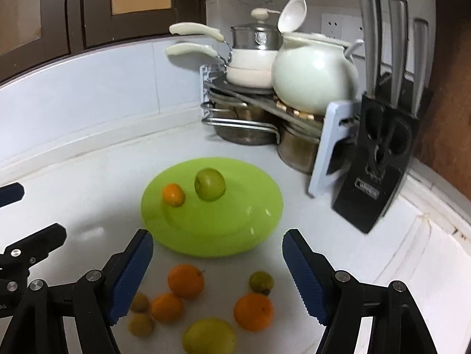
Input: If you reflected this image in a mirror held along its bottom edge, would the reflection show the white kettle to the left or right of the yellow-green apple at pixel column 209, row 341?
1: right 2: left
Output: 1: right
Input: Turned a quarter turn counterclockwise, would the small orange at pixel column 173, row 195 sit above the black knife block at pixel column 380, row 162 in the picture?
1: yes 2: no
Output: 2: no
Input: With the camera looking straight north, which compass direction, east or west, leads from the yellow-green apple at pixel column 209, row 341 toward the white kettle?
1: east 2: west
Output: 1: east
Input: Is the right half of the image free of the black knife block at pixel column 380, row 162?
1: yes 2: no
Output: 2: no
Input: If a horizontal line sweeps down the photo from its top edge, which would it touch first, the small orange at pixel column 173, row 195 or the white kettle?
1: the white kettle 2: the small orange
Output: 1: the white kettle
